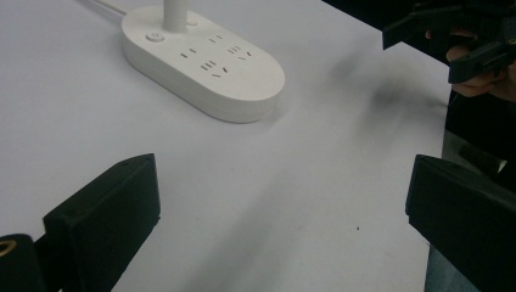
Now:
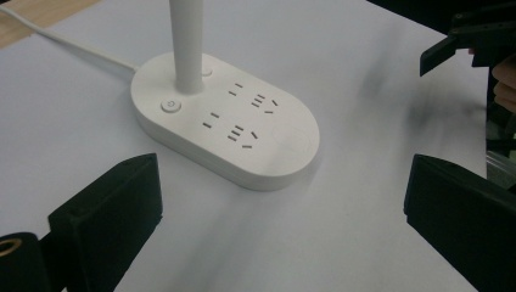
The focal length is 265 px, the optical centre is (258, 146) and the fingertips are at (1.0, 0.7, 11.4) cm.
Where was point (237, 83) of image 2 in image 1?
[218, 35]
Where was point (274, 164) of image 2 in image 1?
[239, 91]
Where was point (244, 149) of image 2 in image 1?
[213, 76]
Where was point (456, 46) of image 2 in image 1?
[416, 28]
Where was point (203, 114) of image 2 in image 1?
[182, 48]
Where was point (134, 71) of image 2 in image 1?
[128, 16]
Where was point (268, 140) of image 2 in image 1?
[236, 75]
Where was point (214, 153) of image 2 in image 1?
[185, 74]
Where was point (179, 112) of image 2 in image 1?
[161, 43]
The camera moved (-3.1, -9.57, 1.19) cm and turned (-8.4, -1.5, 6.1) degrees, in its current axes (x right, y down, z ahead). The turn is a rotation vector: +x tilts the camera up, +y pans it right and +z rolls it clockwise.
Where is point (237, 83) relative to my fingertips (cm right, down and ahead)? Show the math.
In image 1: (218, 35)
Lens distortion: small
With the camera's turn undone = (218, 35) rotated by (8.4, 1.5, -6.1) degrees = (208, -8)
Disparity in y = -8 - 83 = -91 px
Pixels from centre = -8 - 146 = -154 px
Depth = (focal length · move down - pixels from centre · move ahead) / disparity = (265 · (-9.57) - (-154) · 1.19) / (-91) = (-2536.05 - (-183.26)) / (-91) = -2352.79 / (-91) = 25.9 cm
Right of the camera = (x - centre x) · depth / focal length = (237 - 258) · 25.9 / 265 = -2.1 cm
Down from the camera = (y - centre y) · depth / focal length = (83 - 146) · 25.9 / 265 = -6.2 cm
Offset = (right, down, depth) - fingertips = (-2.1, -6.2, 25.9) - (1.0, 0.7, 11.4) = (-3.1, -6.9, 14.5) cm
Would the fingertips close on that exact spot? no
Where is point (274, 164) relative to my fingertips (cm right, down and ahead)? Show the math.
In image 1: (239, 91)
Lens distortion: small
With the camera's turn undone = (239, 91) rotated by (8.4, 1.5, -6.1) degrees = (237, 51)
Disparity in y = 51 - 164 = -113 px
Pixels from centre = 51 - 146 = -95 px
Depth = (focal length · move down - pixels from centre · move ahead) / disparity = (265 · (-9.57) - (-95) · 1.19) / (-113) = (-2536.05 - (-113.05)) / (-113) = -2423 / (-113) = 21.4 cm
Right of the camera = (x - centre x) · depth / focal length = (274 - 258) · 21.4 / 265 = 1.3 cm
Down from the camera = (y - centre y) · depth / focal length = (164 - 146) · 21.4 / 265 = 1.5 cm
Offset = (right, down, depth) - fingertips = (1.3, 1.5, 21.4) - (1.0, 0.7, 11.4) = (0.3, 0.8, 10.0) cm
Would the fingertips close on that exact spot? no
